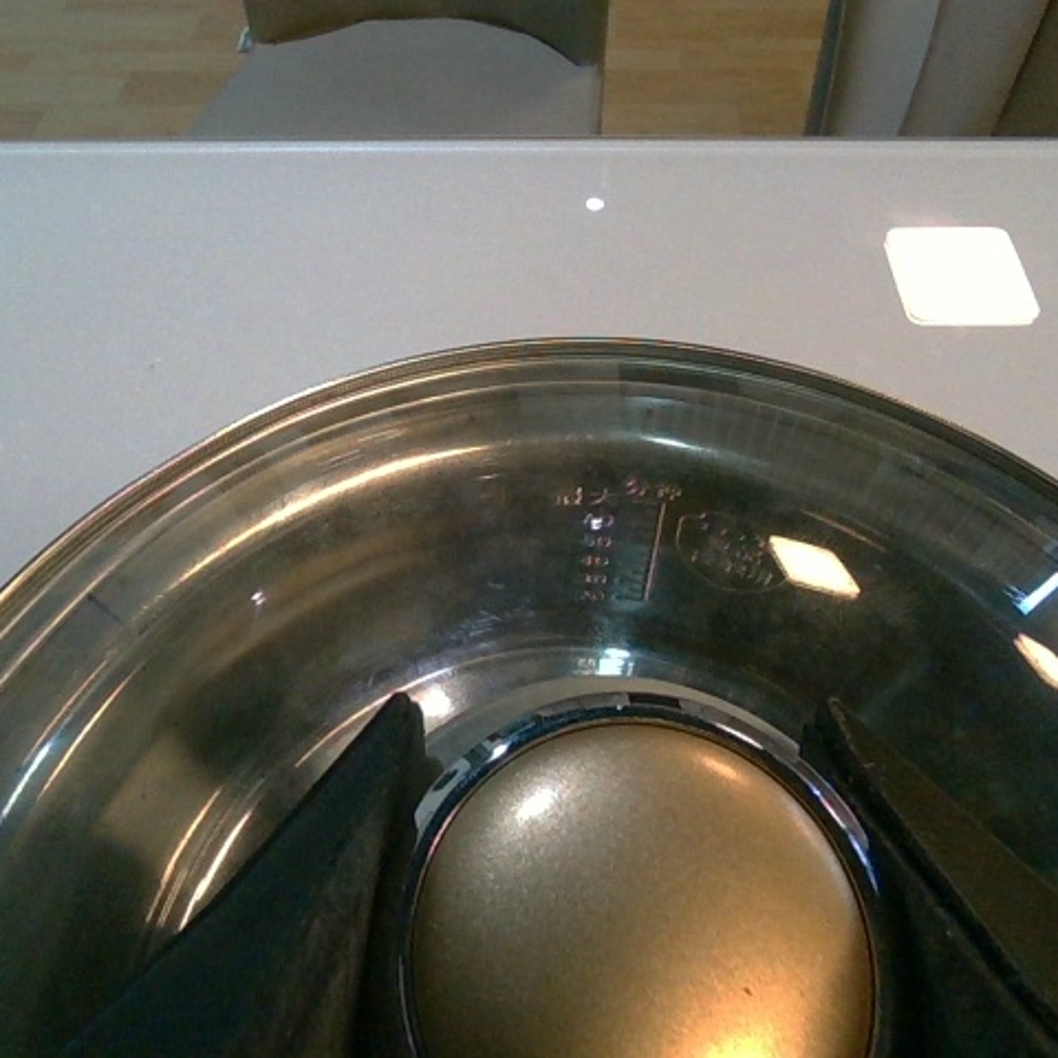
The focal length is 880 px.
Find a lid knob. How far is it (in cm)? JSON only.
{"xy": [644, 904], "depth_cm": 7.8}
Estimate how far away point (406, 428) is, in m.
0.19
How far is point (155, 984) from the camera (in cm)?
6.0
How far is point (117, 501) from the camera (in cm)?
15.9
